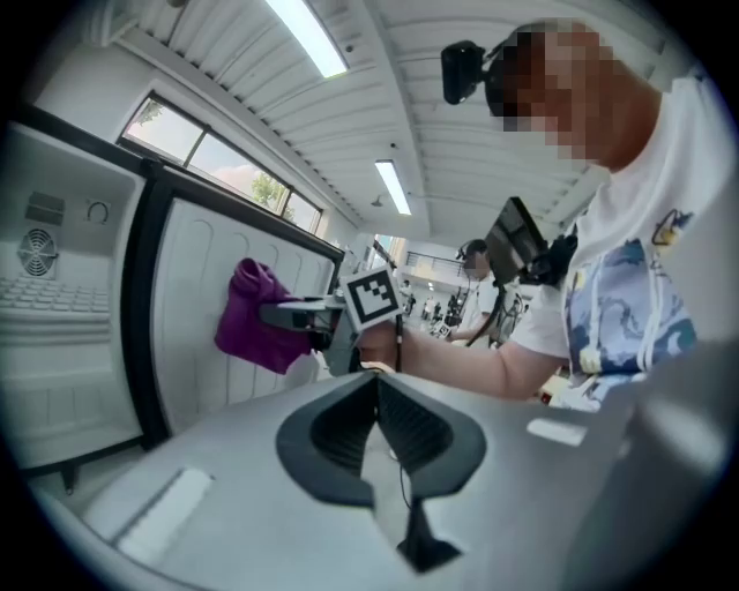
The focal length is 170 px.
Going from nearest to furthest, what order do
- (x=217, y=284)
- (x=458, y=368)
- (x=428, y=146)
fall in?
1. (x=217, y=284)
2. (x=458, y=368)
3. (x=428, y=146)

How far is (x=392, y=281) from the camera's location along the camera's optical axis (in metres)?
0.210

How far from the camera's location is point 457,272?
4.121 m

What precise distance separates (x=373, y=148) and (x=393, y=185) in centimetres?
54.3

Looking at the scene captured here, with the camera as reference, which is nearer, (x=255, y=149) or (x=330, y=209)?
(x=255, y=149)

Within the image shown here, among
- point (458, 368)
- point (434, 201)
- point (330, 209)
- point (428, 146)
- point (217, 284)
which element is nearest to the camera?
point (217, 284)

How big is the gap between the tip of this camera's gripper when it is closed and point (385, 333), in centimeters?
12.1

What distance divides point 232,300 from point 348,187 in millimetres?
3369

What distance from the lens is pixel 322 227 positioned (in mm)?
3450

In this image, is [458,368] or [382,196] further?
[382,196]

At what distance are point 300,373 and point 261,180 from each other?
123.33 inches

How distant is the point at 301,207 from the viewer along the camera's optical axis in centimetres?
312.8

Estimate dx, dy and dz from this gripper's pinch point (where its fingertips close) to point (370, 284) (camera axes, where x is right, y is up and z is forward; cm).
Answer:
(-1.0, 6.0, 9.1)

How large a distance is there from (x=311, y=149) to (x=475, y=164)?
2.181 meters

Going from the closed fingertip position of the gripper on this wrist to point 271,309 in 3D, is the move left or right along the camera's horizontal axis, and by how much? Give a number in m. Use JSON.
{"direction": "left", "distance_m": 0.134}

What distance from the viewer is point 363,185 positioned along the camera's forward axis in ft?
9.027

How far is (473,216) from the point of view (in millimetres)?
2591

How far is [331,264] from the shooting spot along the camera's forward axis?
1.280 ft

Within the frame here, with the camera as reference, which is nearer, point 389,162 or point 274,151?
point 389,162

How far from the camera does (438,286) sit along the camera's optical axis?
438.5cm

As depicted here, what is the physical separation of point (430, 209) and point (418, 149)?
4.709 ft

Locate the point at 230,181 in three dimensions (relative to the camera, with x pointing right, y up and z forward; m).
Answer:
(-1.989, 1.536, 1.810)

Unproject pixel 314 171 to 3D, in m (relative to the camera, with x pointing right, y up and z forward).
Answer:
(-0.983, 2.061, 2.584)

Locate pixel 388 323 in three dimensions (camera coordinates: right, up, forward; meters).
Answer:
(0.023, -0.046, 0.236)

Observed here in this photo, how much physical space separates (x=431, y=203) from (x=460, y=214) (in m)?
0.538

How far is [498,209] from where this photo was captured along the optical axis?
6.967 feet

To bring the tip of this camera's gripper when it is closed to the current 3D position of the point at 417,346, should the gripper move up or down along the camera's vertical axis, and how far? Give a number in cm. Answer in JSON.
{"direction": "down", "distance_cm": 2.9}
